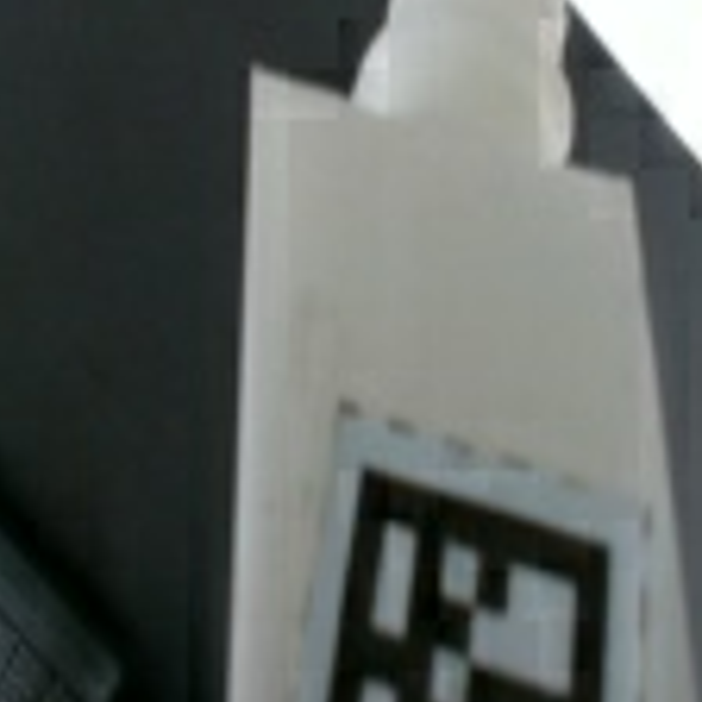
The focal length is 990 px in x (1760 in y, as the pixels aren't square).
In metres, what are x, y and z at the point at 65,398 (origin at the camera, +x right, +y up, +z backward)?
(-0.111, -0.010, -0.394)

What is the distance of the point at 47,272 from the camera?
1.174 feet

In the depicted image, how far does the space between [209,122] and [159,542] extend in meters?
0.164

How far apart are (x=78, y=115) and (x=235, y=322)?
60 millimetres

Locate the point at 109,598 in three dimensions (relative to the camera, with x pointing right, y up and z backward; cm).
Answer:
(-11.1, -6.4, -46.6)

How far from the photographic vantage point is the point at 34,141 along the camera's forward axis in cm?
32.3

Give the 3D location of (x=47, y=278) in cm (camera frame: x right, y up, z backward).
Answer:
(-10.8, 1.5, -35.9)

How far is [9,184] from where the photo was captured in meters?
0.342

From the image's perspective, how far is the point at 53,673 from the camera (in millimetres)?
492

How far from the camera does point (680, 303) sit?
233mm

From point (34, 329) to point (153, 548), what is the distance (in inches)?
2.96

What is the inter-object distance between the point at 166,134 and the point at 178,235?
25 millimetres

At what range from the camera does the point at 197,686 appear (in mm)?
468

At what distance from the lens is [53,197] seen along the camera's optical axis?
13.15 inches

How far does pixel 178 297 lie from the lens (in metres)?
0.328

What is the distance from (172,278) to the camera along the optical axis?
32.4cm
